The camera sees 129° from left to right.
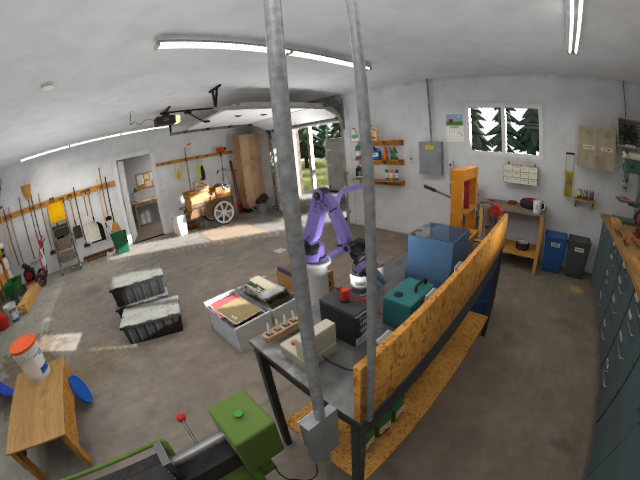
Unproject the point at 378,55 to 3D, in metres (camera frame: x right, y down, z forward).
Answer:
(0.635, -2.003, 2.603)

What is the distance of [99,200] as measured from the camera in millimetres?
5083

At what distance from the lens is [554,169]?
2772mm

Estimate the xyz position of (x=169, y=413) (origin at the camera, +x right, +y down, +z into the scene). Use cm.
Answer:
(-109.5, 126.2, 160.4)

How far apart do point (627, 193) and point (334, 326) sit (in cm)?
405.2

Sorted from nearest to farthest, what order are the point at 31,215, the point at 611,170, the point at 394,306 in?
the point at 394,306, the point at 611,170, the point at 31,215

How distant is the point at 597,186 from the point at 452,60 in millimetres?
2458

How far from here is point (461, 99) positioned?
343.5cm

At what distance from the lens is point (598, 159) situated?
6.908 ft

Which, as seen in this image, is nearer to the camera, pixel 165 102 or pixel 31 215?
pixel 165 102

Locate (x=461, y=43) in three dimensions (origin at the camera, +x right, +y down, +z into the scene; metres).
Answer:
(1.345, -1.867, 2.022)

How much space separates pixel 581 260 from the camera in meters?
2.520

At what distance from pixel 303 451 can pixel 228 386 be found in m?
0.821

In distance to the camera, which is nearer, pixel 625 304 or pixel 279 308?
pixel 625 304

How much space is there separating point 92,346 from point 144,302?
2.738 feet

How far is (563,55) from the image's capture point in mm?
1661

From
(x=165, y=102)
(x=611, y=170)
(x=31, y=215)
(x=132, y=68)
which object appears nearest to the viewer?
(x=132, y=68)

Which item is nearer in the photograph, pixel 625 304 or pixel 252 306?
pixel 625 304

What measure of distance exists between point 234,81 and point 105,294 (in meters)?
3.603

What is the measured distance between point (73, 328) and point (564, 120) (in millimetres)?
6792

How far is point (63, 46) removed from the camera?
97.0cm

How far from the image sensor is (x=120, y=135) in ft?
15.317

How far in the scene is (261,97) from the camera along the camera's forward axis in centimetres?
454.0
